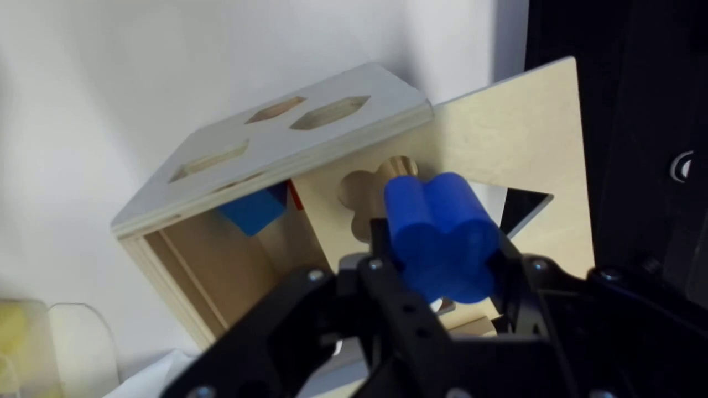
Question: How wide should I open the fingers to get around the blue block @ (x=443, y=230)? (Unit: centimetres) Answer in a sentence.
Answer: A gripper closing on the blue block @ (x=443, y=230) needs an opening of about 3.7 centimeters.

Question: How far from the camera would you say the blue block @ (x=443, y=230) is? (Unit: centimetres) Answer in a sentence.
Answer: The photo places the blue block @ (x=443, y=230) at a depth of 14.2 centimeters.

